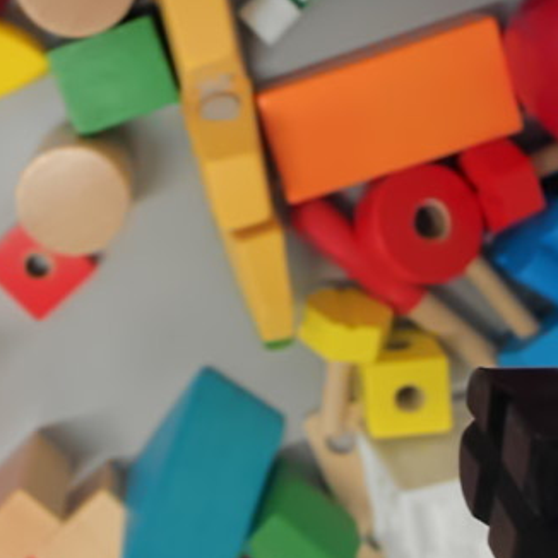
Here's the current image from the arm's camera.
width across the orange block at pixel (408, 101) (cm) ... 5
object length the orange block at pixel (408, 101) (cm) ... 9
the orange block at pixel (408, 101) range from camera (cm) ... 32
